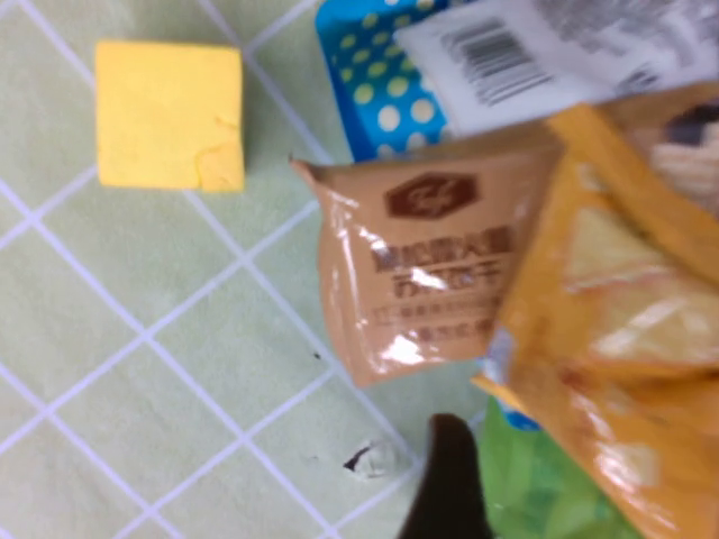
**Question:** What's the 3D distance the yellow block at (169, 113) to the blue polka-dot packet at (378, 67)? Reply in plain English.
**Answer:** Looks like 0.056 m.

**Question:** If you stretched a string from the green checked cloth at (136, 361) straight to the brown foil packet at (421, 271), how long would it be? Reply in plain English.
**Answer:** ~0.108 m

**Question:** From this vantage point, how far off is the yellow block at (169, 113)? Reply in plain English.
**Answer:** Depth: 0.169 m.

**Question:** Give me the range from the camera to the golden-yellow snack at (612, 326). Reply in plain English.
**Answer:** It's 0.125 m away.

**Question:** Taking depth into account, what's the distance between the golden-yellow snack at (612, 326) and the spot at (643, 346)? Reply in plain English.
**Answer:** Around 0.006 m, point to point.

